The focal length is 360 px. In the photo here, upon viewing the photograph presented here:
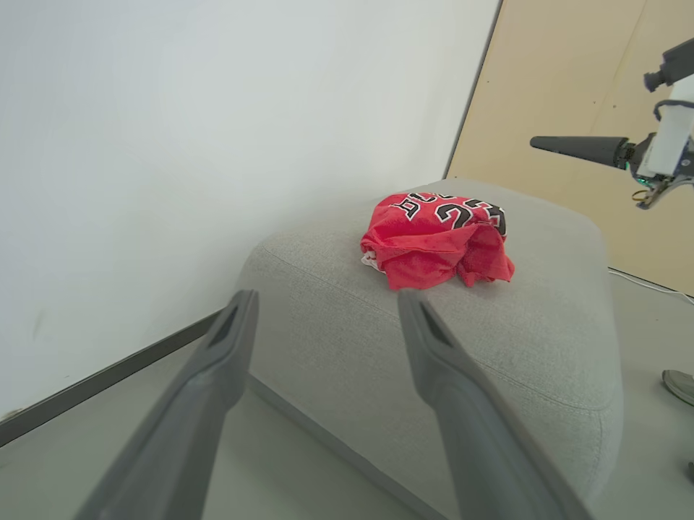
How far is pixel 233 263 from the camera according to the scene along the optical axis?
818mm

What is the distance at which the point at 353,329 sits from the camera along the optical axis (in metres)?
0.458

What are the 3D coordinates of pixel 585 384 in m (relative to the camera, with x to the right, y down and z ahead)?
(0.256, 0.134, 0.386)

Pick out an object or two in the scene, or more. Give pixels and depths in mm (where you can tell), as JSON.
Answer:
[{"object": "white cable", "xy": [682, 296]}, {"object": "seat", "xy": [523, 340], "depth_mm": 415}, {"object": "jersey", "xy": [436, 237], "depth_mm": 428}]

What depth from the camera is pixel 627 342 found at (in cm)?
113.2

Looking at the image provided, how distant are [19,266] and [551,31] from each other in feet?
6.366

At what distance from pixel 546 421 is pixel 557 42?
1707 millimetres

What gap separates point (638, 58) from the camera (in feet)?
4.506

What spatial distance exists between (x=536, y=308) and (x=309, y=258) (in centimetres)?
30.8

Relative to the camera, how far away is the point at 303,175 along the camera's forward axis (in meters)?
0.907

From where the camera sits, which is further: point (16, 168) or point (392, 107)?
point (392, 107)

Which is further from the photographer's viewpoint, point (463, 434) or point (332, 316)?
point (332, 316)

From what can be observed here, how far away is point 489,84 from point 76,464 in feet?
6.403

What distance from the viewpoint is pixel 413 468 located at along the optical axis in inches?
17.80

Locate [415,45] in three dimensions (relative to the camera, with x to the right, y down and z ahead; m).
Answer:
(0.216, -0.677, 1.100)

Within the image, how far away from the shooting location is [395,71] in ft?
3.493

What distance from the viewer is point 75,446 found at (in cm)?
54.3

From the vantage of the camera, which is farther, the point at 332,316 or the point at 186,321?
the point at 186,321
